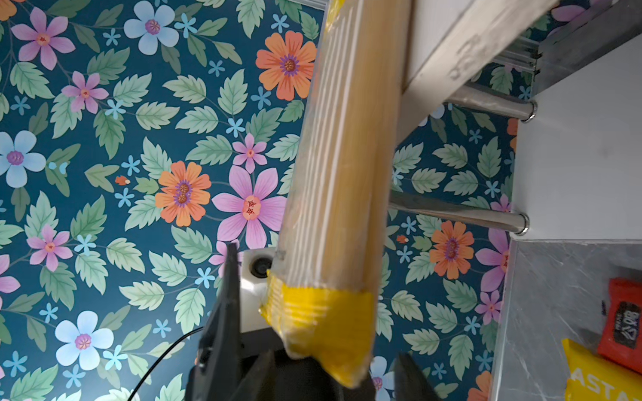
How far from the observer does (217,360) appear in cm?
13.1

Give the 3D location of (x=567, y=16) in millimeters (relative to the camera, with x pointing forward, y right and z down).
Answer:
(463, 410, -288)

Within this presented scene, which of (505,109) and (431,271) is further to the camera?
(431,271)

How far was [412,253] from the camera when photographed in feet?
1.79

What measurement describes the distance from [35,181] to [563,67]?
0.87 meters

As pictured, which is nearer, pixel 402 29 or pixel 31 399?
pixel 402 29

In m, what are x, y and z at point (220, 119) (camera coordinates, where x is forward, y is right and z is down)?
(0.516, -0.174, -0.133)

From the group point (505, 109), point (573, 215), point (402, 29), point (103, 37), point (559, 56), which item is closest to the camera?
point (402, 29)

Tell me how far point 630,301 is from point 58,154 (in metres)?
0.79

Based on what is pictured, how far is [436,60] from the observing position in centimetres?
8.1

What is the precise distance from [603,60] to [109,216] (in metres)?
0.72

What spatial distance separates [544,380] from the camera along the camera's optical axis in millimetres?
386

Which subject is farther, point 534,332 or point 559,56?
point 559,56

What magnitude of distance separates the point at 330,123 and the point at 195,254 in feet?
1.56

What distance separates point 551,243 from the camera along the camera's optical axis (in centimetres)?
41.2

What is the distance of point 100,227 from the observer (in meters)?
0.49

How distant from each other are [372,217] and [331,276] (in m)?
0.02

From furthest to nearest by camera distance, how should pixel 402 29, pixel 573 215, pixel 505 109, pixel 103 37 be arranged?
pixel 103 37 > pixel 505 109 > pixel 573 215 > pixel 402 29

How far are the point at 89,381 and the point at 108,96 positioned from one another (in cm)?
44.0

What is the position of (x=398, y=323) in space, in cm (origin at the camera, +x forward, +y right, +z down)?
(53.7, 14.8, 21.8)

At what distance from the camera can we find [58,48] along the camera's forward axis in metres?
0.50

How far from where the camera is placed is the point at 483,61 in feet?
0.25

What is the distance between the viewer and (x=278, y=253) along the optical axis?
134 millimetres
